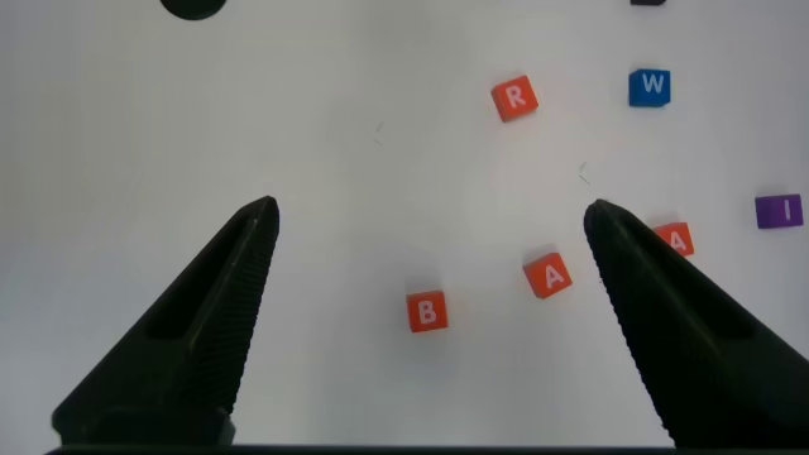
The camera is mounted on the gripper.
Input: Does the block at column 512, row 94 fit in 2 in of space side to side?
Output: Yes
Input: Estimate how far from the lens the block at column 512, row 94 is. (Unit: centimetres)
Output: 34.4 cm
